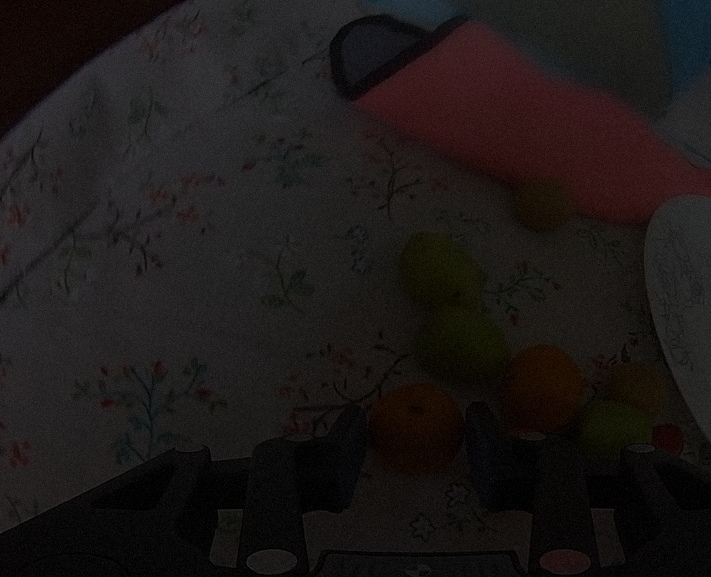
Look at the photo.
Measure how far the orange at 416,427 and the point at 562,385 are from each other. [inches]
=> 2.6 inches
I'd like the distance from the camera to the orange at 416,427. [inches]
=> 5.3 inches
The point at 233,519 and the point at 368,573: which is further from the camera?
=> the point at 233,519
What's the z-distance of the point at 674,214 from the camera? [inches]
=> 10.0 inches
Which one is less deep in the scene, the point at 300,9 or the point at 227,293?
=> the point at 227,293
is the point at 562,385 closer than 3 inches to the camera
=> no
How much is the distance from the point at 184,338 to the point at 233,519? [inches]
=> 2.7 inches
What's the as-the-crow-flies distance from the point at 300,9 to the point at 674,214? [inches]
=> 10.6 inches
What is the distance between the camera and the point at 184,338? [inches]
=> 7.1 inches
